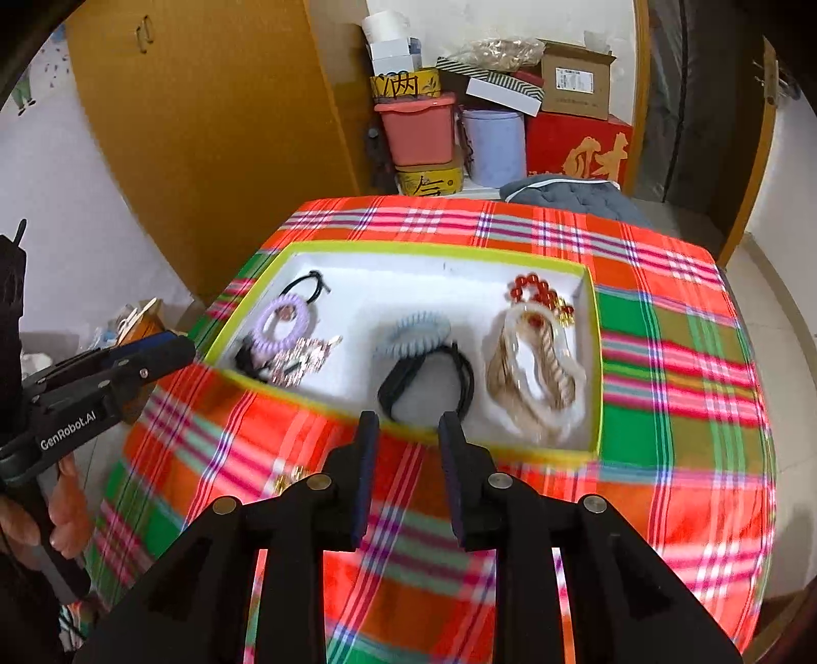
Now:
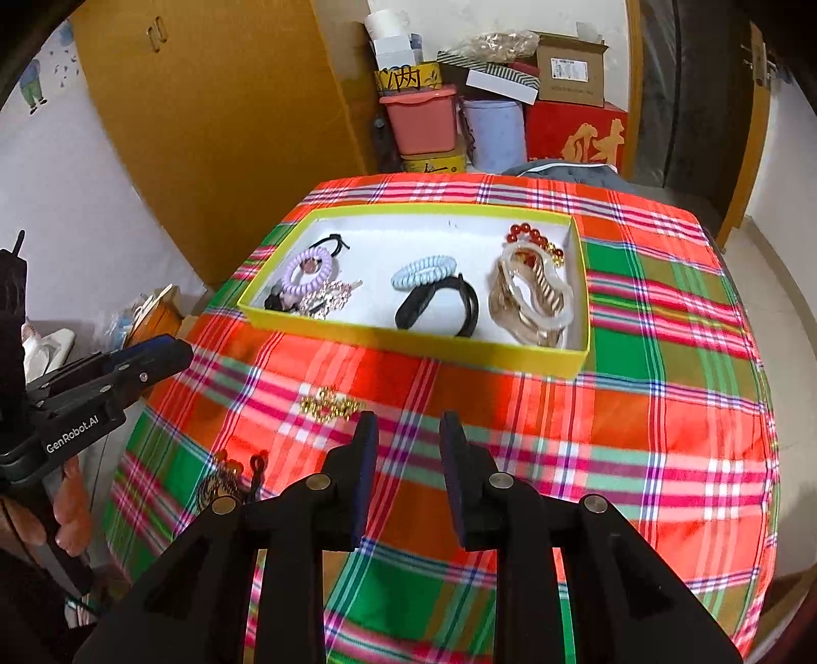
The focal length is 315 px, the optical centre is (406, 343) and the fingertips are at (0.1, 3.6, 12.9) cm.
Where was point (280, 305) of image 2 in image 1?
[251, 362]
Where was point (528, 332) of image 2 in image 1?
[530, 422]
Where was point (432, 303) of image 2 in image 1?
[421, 372]
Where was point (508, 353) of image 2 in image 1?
[506, 453]
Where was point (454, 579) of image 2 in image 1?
out of view
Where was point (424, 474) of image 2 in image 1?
[408, 575]
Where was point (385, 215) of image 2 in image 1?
[371, 254]
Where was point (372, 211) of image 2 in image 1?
[357, 249]
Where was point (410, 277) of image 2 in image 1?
[396, 346]
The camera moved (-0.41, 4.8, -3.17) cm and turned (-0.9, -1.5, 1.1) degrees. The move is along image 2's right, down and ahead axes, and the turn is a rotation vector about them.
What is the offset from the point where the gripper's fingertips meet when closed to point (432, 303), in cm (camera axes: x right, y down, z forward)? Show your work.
In image 1: (421, 372)
Lens distortion: small
Without the rotation = (421, 372) rotated by (0.9, 1.5, -1.1) degrees = (430, 367)
Parallax in y = 367 - 303 = 64 px
Pixels from centre = 367 - 343 = 24 px
Depth = (focal length · move down - pixels from centre · move ahead) / parallax = (315 · 4.8 - 24 · (-3.17)) / 64 = (1512 - (-76.08)) / 64 = 1588.08 / 64 = 24.8 cm
Right of the camera = (x - centre x) · depth / focal length = (432 - 406) · 24.8 / 315 = 2.0 cm
Down from the camera = (y - centre y) · depth / focal length = (303 - 343) · 24.8 / 315 = -3.1 cm
From the fingertips = (right, down, depth) - fingertips = (2.0, -3.1, 24.8) - (0.1, 3.6, 12.9) = (1.9, -6.7, 11.9) cm
Would closing now pinch that exact spot? no
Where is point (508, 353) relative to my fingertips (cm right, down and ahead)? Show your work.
In image 1: (506, 453)
Lens distortion: too large to triangulate
Depth by eye ≈ 18.6 cm
Right of the camera ≈ 6.2 cm
Down from the camera ≈ 0.6 cm
From the fingertips = (right, down, depth) - fingertips = (6.2, 0.6, 18.6) - (0.1, 3.6, 12.9) = (6.1, -3.0, 5.7) cm
Would closing now pinch that exact spot? no
